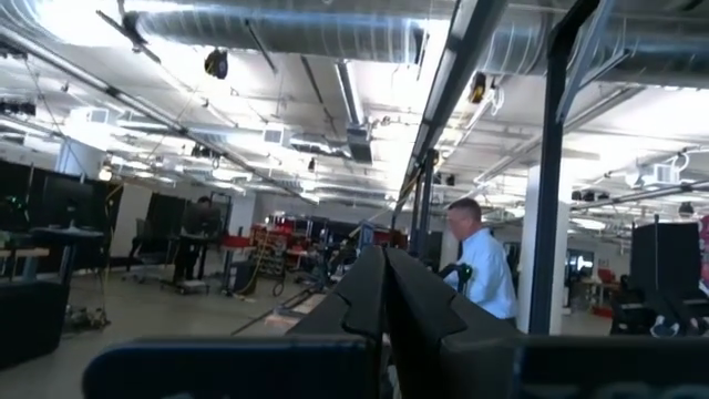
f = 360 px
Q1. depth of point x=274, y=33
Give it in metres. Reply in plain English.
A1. The range from the camera to point x=274, y=33 is 2.861 m.

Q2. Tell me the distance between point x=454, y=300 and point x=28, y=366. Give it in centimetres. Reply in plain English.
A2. Going straight from point x=454, y=300 to point x=28, y=366 covers 417.3 cm.

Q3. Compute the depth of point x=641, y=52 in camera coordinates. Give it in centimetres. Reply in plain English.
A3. Point x=641, y=52 is at a depth of 243.9 cm.

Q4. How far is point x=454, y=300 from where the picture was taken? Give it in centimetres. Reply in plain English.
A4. In camera coordinates, point x=454, y=300 has a depth of 7.1 cm.

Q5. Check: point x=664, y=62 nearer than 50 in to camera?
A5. Nope.

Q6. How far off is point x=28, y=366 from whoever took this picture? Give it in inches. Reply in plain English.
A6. From the lens, point x=28, y=366 is about 115.5 in away.

